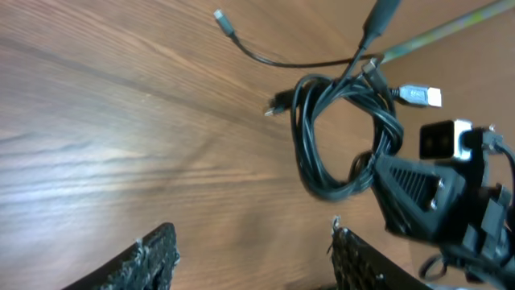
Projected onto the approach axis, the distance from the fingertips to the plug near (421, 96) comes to 14.3 centimetres.
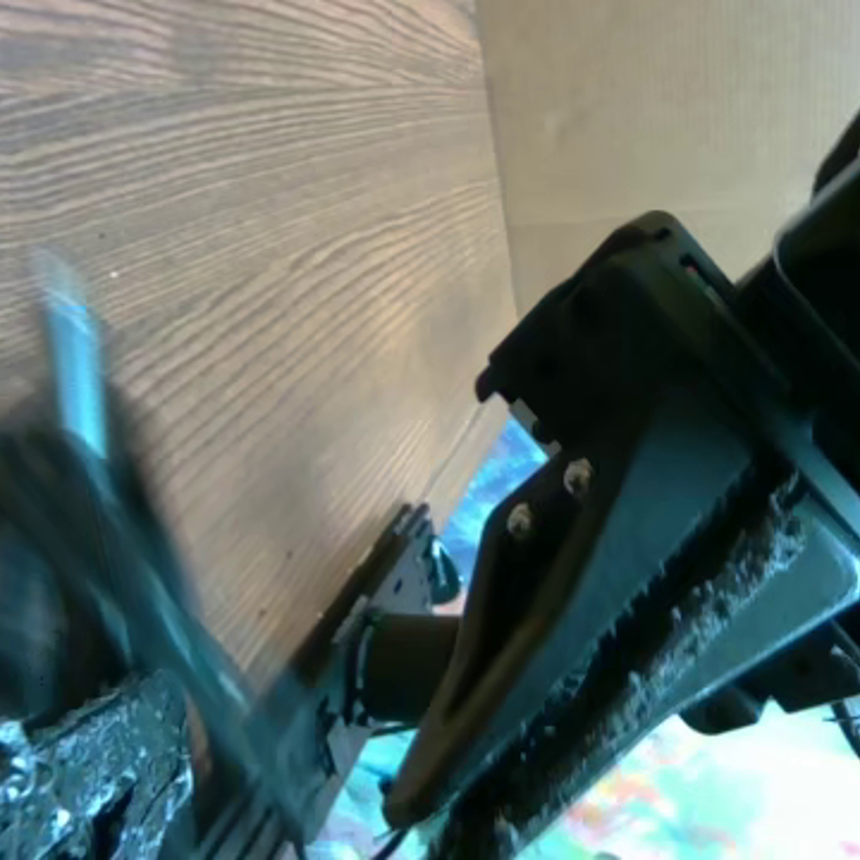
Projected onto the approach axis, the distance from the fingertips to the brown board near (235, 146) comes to 34.9 centimetres.
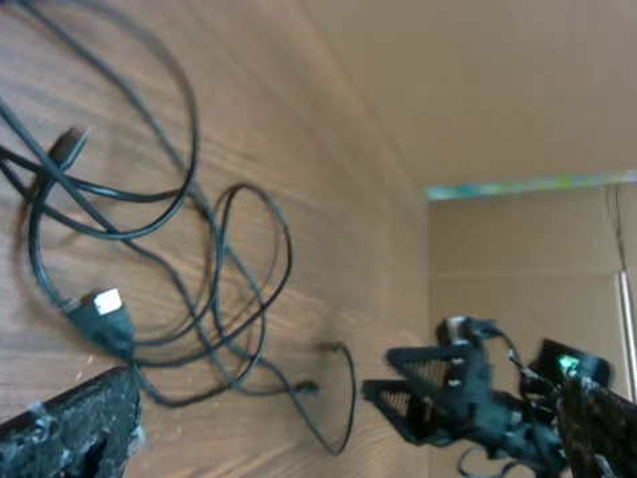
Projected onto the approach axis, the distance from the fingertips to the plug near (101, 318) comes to 15.1 centimetres.
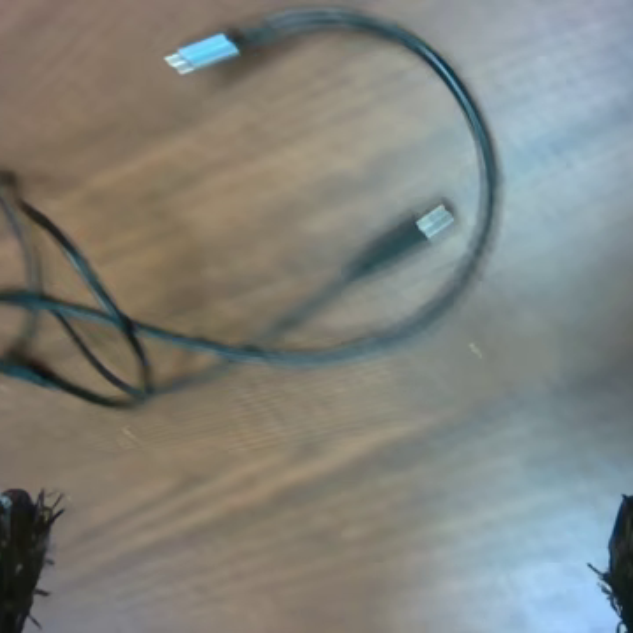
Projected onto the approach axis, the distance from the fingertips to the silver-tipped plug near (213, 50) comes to 20.8 centimetres.
